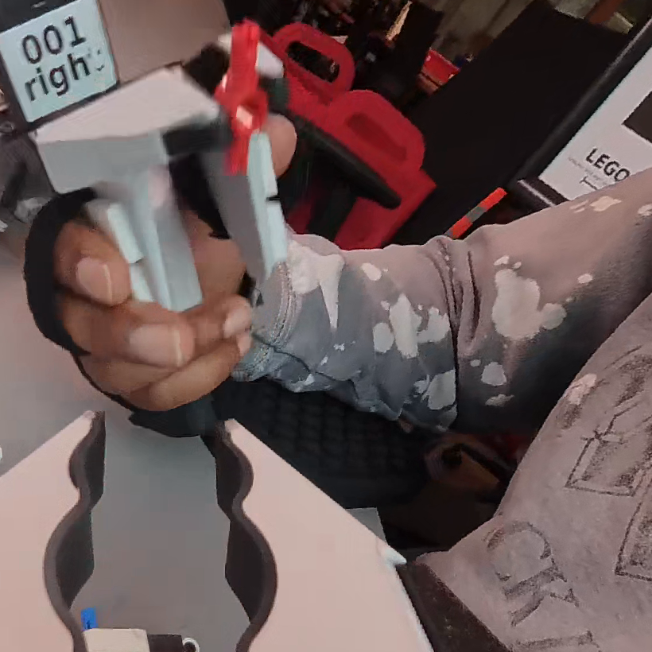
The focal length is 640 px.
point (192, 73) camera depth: 16.2 centimetres
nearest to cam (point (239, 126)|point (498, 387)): point (239, 126)
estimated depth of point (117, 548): 23.7 centimetres
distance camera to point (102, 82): 26.8 centimetres
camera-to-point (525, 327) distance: 42.0 centimetres
